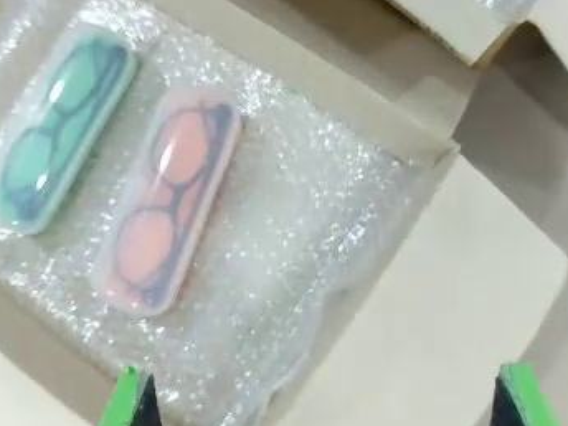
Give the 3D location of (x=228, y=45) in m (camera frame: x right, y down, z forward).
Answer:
(-0.041, -0.122, 0.425)

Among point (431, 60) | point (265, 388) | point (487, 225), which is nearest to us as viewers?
point (487, 225)

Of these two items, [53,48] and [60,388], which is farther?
[53,48]

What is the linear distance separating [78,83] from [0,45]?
96mm

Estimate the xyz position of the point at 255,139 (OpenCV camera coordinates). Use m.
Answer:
(-0.021, -0.053, 0.432)

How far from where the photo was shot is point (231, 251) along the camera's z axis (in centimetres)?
42.6

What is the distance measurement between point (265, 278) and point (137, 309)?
9.6 centimetres

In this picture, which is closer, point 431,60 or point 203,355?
point 431,60

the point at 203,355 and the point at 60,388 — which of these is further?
the point at 203,355

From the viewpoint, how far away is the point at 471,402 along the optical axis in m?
0.354

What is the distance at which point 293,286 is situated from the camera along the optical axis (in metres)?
0.422

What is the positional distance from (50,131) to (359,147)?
23.0 centimetres

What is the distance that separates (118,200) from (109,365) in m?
0.123

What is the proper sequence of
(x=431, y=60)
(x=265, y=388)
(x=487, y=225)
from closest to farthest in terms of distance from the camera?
(x=487, y=225) → (x=431, y=60) → (x=265, y=388)

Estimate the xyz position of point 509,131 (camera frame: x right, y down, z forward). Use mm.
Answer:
(167, -61, 420)

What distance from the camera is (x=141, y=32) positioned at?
1.455 ft

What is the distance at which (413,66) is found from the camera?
374 millimetres

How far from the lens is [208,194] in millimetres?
429

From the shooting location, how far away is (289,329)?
420 mm

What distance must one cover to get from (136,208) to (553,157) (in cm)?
31.4

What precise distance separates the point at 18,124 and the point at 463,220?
1.124 feet

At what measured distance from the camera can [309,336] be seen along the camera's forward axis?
1.347ft

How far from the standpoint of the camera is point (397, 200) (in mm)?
414
